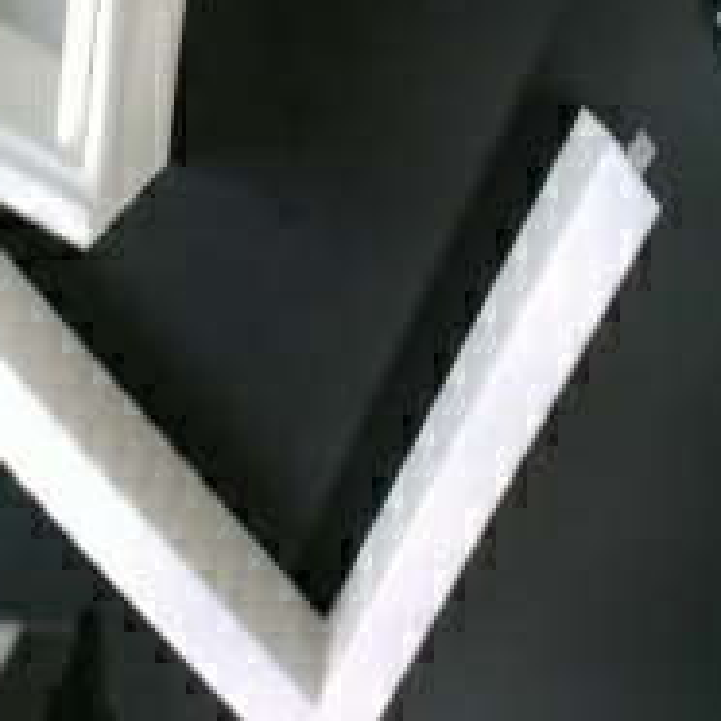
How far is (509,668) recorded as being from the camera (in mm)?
256

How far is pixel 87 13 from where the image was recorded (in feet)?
0.515

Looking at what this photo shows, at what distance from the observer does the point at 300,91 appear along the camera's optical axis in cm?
21.0

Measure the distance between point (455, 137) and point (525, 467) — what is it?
0.078 m

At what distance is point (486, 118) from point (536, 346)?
0.160 ft

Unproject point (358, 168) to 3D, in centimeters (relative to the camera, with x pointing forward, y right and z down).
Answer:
(21.5, -0.1, -3.8)

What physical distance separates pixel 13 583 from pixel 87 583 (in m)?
0.031

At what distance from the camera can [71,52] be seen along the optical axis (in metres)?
0.160

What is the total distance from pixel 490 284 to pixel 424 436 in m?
0.040

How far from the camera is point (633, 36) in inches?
7.89

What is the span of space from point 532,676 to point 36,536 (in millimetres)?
206

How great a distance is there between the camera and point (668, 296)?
219 mm

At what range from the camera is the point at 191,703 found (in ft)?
0.881

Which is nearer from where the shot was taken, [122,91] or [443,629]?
[122,91]

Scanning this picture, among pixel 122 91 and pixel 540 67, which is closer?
pixel 122 91

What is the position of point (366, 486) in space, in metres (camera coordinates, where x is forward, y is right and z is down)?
(0.241, 0.002, 0.028)

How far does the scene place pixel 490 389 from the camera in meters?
0.197

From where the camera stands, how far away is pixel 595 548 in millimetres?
242

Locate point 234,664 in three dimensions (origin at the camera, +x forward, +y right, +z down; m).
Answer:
(0.226, -0.046, 0.062)

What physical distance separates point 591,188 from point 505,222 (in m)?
0.039

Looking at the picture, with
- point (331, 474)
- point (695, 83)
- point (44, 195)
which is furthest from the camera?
point (331, 474)

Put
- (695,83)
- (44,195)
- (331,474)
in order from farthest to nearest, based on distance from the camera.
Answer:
(331,474), (695,83), (44,195)
